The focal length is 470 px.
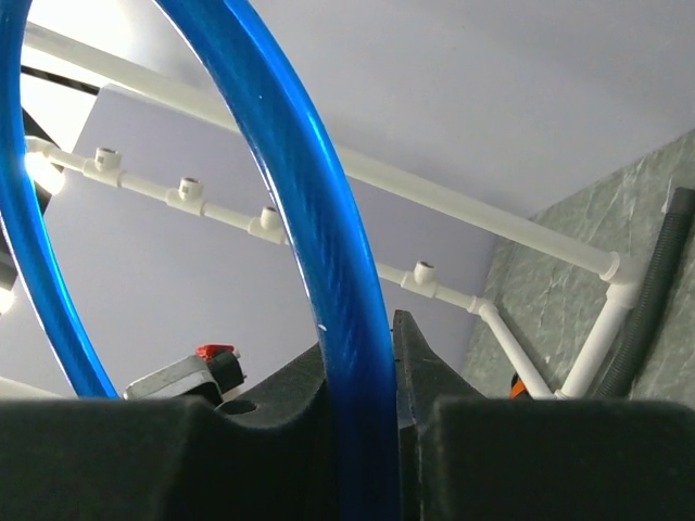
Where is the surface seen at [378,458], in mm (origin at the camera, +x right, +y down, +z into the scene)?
(6, 37, 87)

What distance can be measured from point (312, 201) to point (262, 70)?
0.077 ft

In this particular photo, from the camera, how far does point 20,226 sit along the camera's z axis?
137mm

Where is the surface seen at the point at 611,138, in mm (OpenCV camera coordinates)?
(338, -156, 567)

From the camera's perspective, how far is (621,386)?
1.487ft

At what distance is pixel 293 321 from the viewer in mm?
950

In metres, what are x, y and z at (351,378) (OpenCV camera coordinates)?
(0.001, 0.021, 0.086)

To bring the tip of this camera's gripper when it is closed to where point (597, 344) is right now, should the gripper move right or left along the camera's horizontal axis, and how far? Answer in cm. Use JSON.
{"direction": "right", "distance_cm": 26.7}

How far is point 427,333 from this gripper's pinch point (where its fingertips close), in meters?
0.849

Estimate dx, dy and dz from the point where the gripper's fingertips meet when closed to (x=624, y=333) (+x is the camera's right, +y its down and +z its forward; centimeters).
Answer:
(28.3, 6.0, 32.0)

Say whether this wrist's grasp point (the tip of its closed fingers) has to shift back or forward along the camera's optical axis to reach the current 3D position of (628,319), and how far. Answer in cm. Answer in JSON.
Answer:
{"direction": "forward", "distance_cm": 33.1}

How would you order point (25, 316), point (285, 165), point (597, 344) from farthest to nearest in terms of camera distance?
1. point (25, 316)
2. point (597, 344)
3. point (285, 165)

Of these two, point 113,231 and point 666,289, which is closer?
point 666,289

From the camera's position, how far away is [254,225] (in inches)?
33.60

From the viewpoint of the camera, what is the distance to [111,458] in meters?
0.034

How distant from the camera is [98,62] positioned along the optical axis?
475mm

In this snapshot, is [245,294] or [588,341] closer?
[588,341]

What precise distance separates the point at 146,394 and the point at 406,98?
554 mm

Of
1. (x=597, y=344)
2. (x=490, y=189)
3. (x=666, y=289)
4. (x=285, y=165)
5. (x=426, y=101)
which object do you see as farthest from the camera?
(x=490, y=189)

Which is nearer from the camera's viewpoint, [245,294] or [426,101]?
[426,101]

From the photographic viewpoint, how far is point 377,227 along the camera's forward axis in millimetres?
1002

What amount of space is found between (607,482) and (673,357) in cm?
48.6

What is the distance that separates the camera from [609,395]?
45.9 cm

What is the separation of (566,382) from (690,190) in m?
0.245

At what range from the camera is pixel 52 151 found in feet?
2.818

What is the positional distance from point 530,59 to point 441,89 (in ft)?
0.468

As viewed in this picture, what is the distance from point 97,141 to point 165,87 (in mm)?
608
